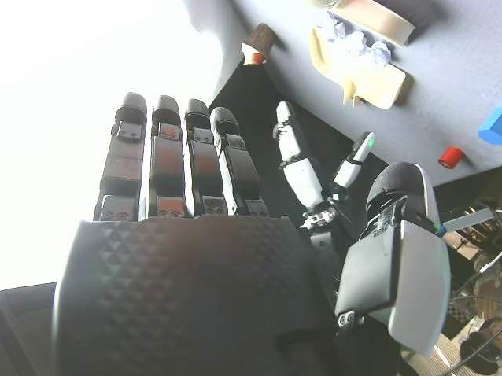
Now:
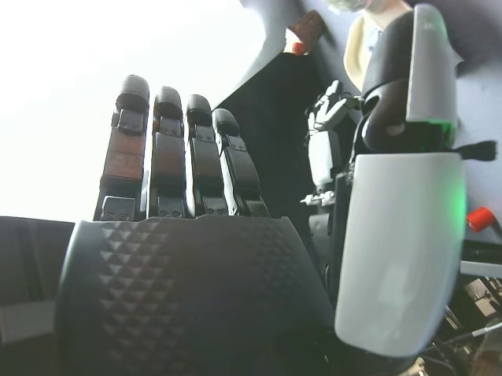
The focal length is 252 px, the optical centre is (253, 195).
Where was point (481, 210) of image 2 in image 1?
[450, 149]
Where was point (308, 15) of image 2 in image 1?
[257, 28]
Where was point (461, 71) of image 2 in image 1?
[412, 38]
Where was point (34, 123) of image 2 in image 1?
[19, 185]
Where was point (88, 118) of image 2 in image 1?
[74, 167]
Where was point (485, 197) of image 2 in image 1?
[451, 137]
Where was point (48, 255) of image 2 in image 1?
[33, 341]
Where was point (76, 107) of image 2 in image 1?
[61, 159]
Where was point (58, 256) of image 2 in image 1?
[45, 339]
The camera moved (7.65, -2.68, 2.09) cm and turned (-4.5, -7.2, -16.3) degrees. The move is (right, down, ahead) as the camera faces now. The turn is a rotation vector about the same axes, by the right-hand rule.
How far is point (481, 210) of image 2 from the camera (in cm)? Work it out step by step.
In image 1: (450, 149)
Lens distortion: too large to triangulate
Estimated depth ≈ 37.3 cm
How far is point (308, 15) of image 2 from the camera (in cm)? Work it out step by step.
In image 1: (257, 28)
Lens distortion: too large to triangulate
Estimated depth ≈ 47.6 cm
